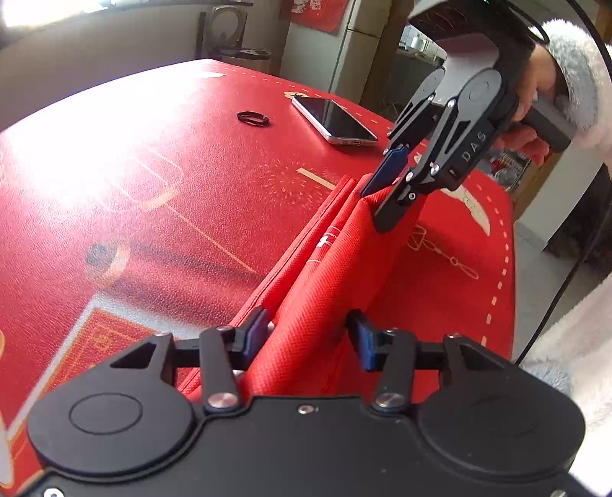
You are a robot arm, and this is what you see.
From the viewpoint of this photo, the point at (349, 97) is 69.5 inches away.
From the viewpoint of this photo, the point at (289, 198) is 9.5 inches away.
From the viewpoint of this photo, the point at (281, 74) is 68.1 inches away.
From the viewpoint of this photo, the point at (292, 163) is 11.2 inches away.
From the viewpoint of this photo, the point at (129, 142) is 10.3 inches away.
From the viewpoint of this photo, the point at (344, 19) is 51.6 inches away.
